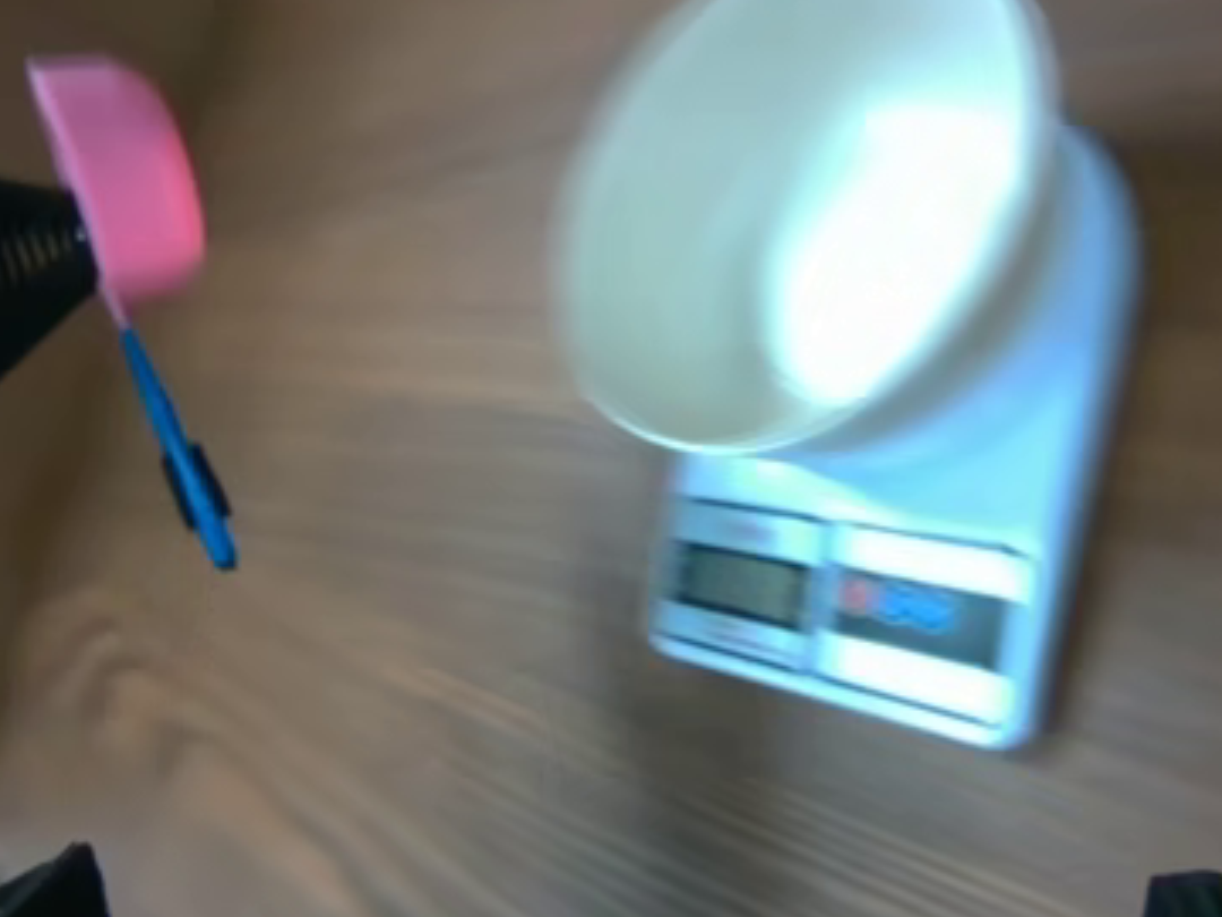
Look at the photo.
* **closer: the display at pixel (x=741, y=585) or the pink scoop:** pink scoop
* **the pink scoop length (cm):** 7.2
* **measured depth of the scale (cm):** 37.3
